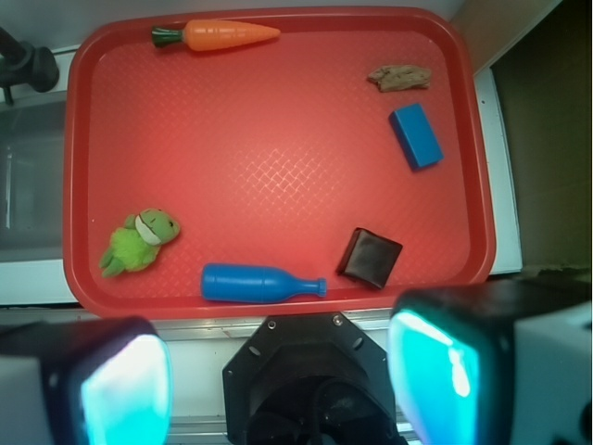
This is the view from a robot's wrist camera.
Prompt: Tell me how far into the scene point <328, 193> sits, measured from the camera. In inches, please.
Response: approx. 12.8 inches

Prompt: Distance of point <397, 252> from the lens? In inches, please.
Response: approx. 11.9 inches

Prompt: At what distance from the camera does point <203, 21> appear? In inches, please.
Response: approx. 12.5 inches

